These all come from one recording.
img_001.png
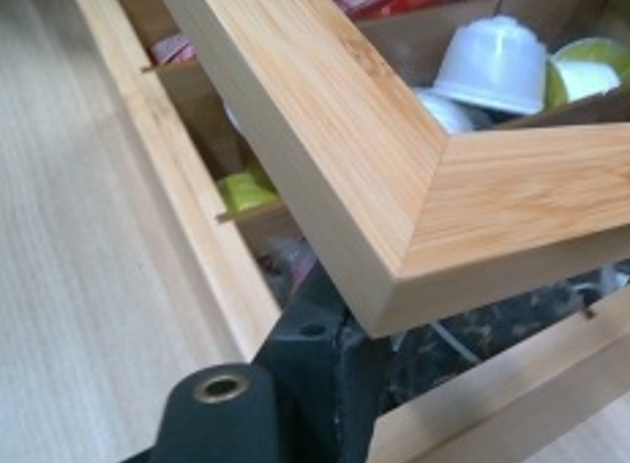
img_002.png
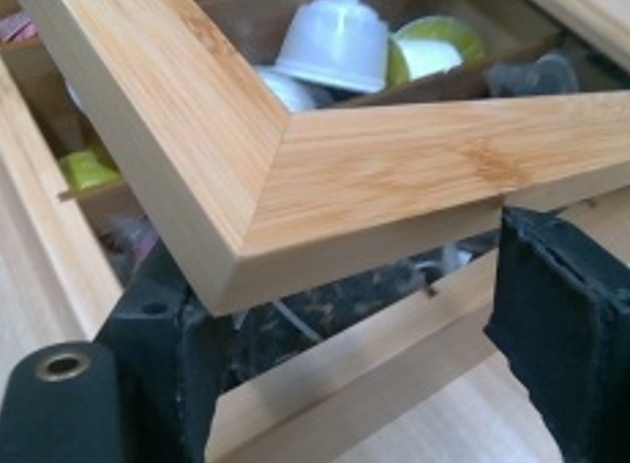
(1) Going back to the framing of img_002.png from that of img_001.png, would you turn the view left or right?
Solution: Right.
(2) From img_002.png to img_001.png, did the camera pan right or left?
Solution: Left.
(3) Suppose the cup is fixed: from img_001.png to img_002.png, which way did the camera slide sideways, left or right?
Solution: Right.
